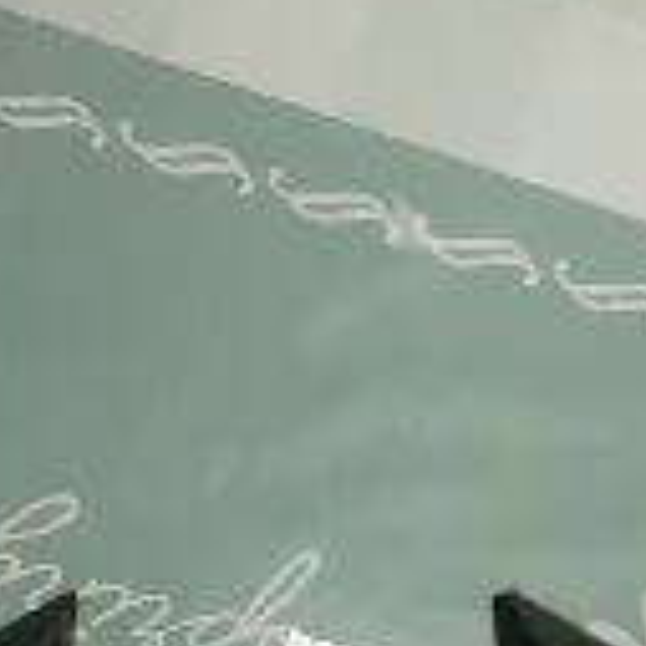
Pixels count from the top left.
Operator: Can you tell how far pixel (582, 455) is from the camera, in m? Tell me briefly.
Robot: Maybe 0.310 m.
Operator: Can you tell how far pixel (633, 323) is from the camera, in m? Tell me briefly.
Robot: Maybe 0.299 m.
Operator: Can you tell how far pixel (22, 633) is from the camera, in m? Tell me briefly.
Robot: Maybe 0.169 m.
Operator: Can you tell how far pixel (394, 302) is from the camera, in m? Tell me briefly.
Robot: Maybe 0.299 m.
